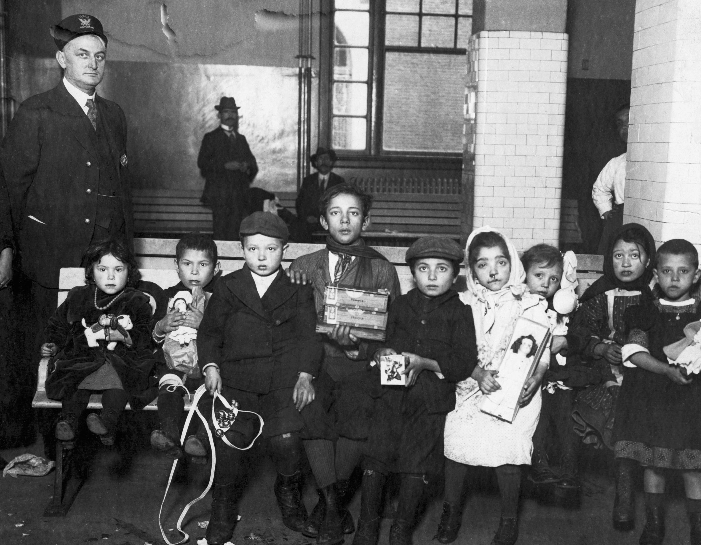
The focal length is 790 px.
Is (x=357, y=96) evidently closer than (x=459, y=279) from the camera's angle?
No

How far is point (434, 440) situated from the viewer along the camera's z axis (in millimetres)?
3393

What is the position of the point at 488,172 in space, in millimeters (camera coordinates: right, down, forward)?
(1129, -822, 6445)

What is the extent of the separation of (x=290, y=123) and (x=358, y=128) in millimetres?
980

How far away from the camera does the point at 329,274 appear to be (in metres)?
3.79

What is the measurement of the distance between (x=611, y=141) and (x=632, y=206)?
582 cm

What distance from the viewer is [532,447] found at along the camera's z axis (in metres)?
3.43

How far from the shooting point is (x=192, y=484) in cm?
402

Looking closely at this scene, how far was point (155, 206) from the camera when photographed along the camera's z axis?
10.5 m

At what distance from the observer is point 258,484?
401 centimetres

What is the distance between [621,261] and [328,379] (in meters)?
1.48

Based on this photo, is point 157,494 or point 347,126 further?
point 347,126

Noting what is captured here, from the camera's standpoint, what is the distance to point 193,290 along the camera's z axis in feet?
12.6

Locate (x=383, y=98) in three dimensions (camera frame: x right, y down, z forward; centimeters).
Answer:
(46, -245, 1110)

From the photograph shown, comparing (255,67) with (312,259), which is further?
(255,67)

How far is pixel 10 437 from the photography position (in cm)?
436

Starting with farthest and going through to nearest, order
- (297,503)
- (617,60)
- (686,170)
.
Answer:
(617,60)
(686,170)
(297,503)

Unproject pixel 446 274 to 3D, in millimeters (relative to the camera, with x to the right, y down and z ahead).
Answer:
(423, 8, 3467)

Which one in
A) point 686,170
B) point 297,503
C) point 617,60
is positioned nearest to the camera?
point 297,503

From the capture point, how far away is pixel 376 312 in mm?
3475

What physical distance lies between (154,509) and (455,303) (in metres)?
1.72

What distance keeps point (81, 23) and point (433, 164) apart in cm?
753

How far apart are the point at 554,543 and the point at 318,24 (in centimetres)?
888
